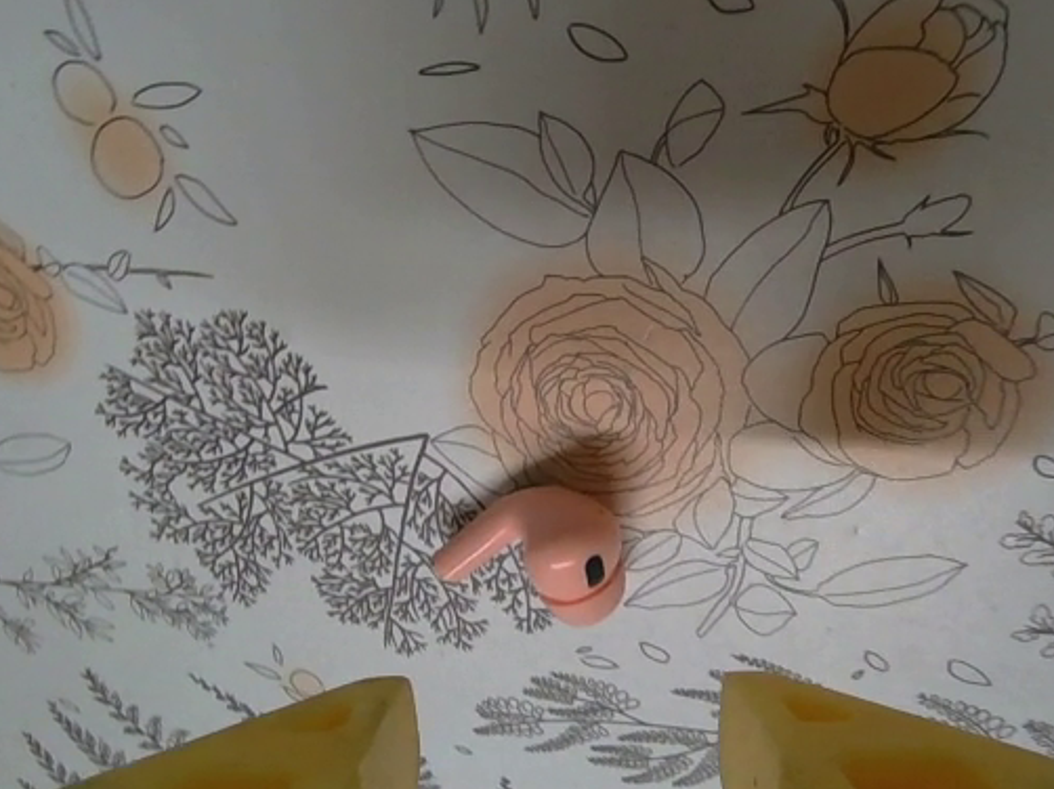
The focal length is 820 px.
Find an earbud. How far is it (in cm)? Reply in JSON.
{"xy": [567, 534], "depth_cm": 11.6}
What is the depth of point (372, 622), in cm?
14.9
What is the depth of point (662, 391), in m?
0.12
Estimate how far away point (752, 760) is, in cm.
8.0
